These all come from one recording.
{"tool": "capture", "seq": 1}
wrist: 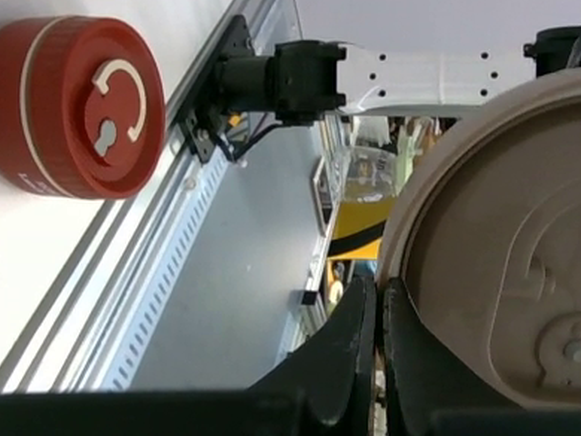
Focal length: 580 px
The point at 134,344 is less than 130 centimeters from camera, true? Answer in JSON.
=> {"estimate": true}
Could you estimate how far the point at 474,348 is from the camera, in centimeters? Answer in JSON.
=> {"estimate_cm": 15.3}
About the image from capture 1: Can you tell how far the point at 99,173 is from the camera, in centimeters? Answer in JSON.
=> {"estimate_cm": 38.5}
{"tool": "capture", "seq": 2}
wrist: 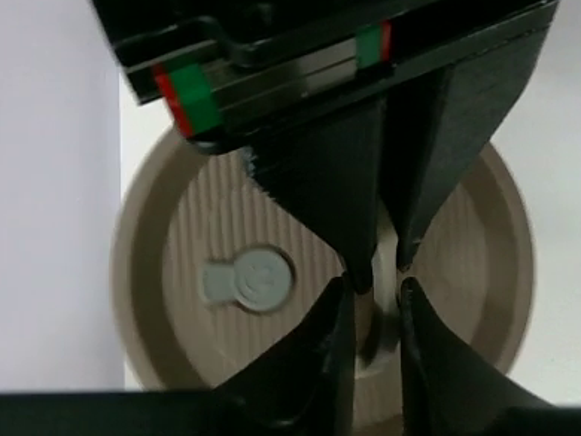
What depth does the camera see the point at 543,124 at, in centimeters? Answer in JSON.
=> {"estimate_cm": 28.7}
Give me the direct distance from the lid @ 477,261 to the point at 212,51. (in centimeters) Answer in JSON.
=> {"estimate_cm": 11.2}
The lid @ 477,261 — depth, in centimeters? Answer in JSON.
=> {"estimate_cm": 15.8}
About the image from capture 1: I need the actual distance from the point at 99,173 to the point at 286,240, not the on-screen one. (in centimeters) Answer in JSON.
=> {"estimate_cm": 58.1}
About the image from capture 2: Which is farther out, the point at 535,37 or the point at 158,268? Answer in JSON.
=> {"estimate": "point at 158,268"}
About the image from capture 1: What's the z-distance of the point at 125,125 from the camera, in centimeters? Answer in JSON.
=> {"estimate_cm": 40.4}
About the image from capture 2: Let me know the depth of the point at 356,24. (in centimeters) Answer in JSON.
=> {"estimate_cm": 6.7}
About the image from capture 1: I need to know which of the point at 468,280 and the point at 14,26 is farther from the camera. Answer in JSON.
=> {"estimate": "point at 14,26"}
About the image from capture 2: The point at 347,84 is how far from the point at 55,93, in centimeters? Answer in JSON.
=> {"estimate_cm": 52.4}
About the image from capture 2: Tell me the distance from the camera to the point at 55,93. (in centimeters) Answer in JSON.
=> {"estimate_cm": 54.7}
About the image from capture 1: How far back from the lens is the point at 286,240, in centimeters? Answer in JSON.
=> {"estimate_cm": 95.1}
